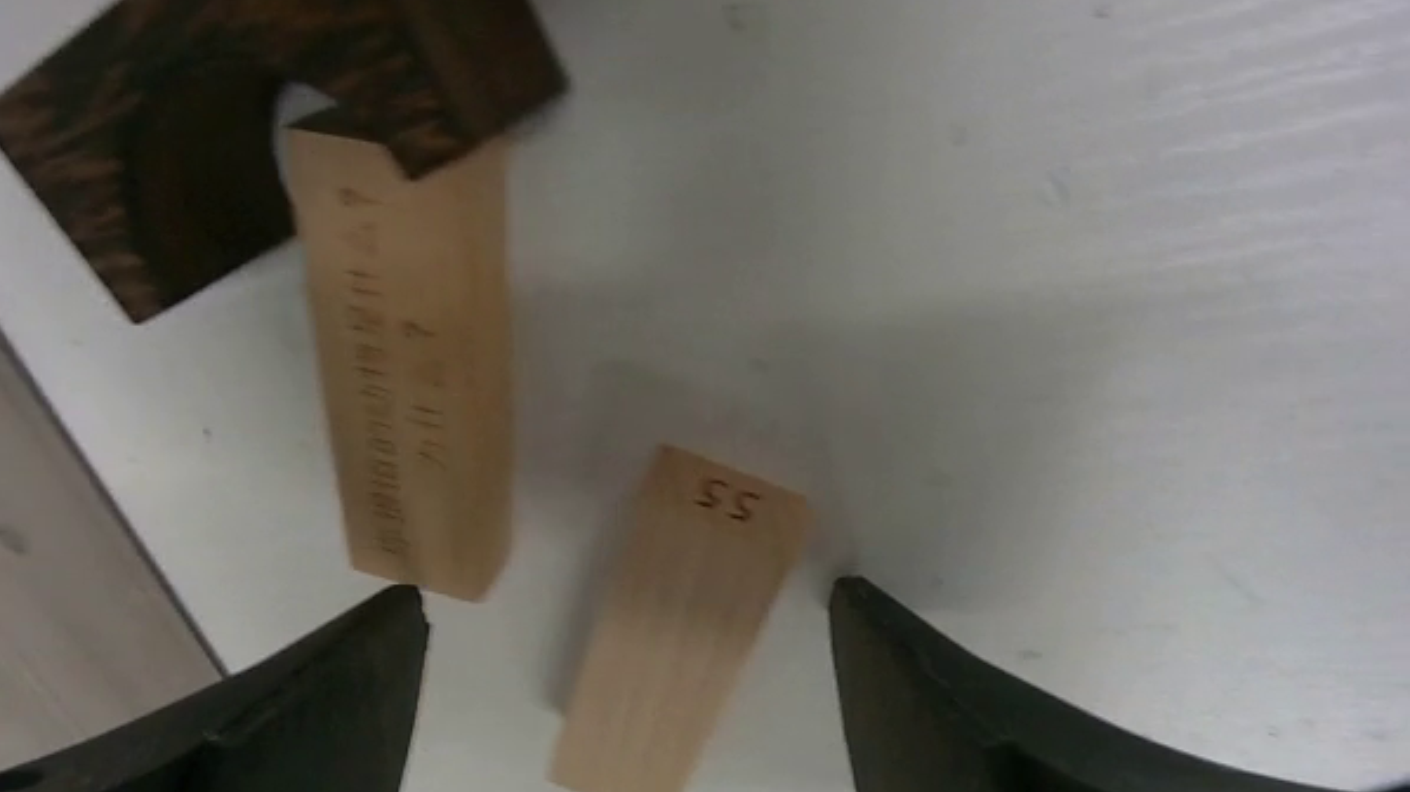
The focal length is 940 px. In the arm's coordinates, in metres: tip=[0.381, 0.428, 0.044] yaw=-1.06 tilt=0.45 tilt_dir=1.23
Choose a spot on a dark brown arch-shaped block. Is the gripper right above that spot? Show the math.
Dark brown arch-shaped block: at (140, 130)
Where the gripper would land: (627, 598)
Offset right in the picture ≈ -0.048 m
Offset up in the picture ≈ 0.073 m
Picture right, in the arm's axes = (cos(yaw), sin(yaw)) = (cos(-1.06), sin(-1.06)) = (0.489, -0.872)
Picture up, in the arm's axes = (-sin(yaw), cos(yaw)) = (0.872, 0.489)
Move = offset right * picture right + offset up * picture up = -0.048 * (0.489, -0.872) + 0.073 * (0.872, 0.489) = (0.040, 0.078) m
Goal = tip + move = (0.381, 0.428) + (0.040, 0.078) = (0.421, 0.506) m
Distance to move = sqrt(0.040^2 + 0.078^2) = 0.088 m
Lined up (within 0.02 m)? 0.088 >= 0.02, so no
